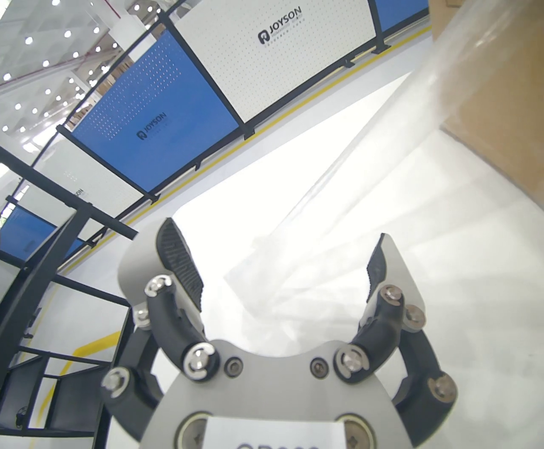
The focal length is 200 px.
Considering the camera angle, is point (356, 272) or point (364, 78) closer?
point (356, 272)

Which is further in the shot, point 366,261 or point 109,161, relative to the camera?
point 109,161

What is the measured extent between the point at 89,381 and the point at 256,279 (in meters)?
1.690

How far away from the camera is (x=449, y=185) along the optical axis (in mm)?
159

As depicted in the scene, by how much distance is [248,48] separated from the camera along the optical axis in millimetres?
1677

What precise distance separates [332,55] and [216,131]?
1.335 metres

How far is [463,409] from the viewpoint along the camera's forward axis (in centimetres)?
9.1

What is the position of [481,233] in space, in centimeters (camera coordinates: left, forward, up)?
(-13.9, 13.0, -0.6)

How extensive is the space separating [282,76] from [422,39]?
1.235 meters

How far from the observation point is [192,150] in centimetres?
224.9

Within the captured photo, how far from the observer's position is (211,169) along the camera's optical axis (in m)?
2.209

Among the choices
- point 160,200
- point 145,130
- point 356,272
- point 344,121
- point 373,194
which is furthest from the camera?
point 160,200

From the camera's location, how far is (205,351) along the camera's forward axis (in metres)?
0.060

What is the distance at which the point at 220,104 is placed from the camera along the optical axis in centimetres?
195.8

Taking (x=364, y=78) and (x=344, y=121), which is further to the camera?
(x=364, y=78)

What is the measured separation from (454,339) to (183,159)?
2.627 meters

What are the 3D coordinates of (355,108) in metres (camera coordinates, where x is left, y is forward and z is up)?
(-0.111, 0.285, 0.166)

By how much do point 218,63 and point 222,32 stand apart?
0.743ft

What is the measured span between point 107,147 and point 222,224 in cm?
252.4

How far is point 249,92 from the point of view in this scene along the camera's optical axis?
76.12 inches

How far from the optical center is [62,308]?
6.649ft

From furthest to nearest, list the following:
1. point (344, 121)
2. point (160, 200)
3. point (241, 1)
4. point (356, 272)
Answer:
point (160, 200) → point (241, 1) → point (344, 121) → point (356, 272)

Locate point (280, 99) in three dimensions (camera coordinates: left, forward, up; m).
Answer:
(-0.026, 2.029, 1.271)
